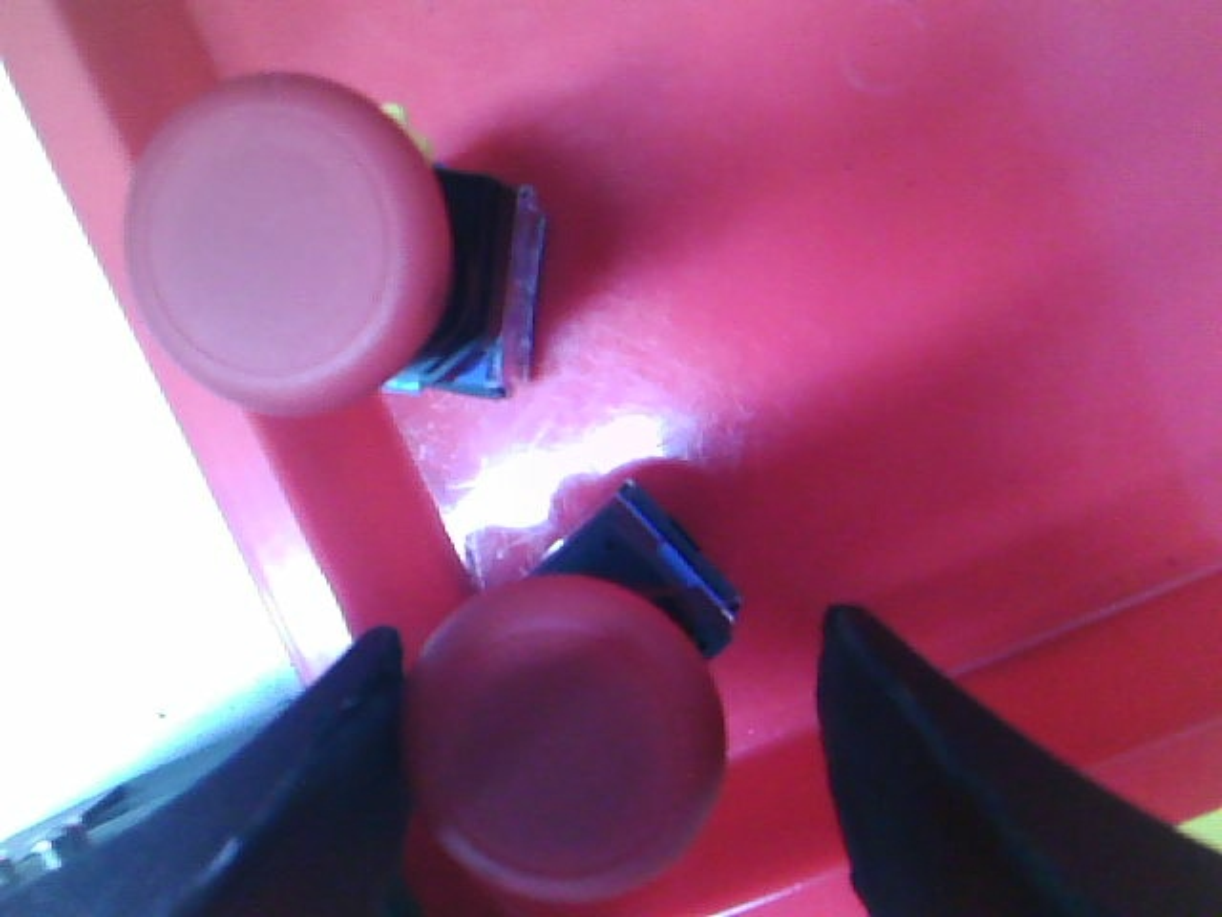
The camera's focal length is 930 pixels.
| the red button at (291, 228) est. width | 37 mm |
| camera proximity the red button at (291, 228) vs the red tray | The red button |
